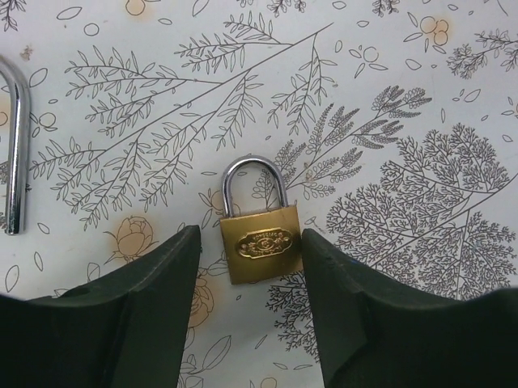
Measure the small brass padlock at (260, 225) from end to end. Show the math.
True size ~ 5.9 cm
Endpoints: (247, 156), (270, 278)
Apparent size = sqrt((270 - 247)**2 + (278 - 156)**2) = 124 px
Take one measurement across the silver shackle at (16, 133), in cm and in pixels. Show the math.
True size ~ 7.2 cm
Endpoints: (14, 67), (19, 232)
Apparent size = sqrt((19 - 14)**2 + (232 - 67)**2) = 165 px
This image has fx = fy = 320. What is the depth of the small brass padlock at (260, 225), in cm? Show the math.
Depth = focal length * true size / apparent size = 320 * 5.9 / 124 = 15.2 cm
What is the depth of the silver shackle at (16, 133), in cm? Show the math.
Depth = focal length * true size / apparent size = 320 * 7.2 / 165 = 14.0 cm
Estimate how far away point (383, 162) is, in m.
0.165
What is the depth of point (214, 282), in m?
0.154
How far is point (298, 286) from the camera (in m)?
0.161
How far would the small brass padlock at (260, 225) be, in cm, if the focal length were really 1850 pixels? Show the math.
Depth = focal length * true size / apparent size = 1850 * 5.9 / 124 = 88.0 cm
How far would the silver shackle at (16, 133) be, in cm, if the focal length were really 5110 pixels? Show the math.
Depth = focal length * true size / apparent size = 5110 * 7.2 / 165 = 223.0 cm
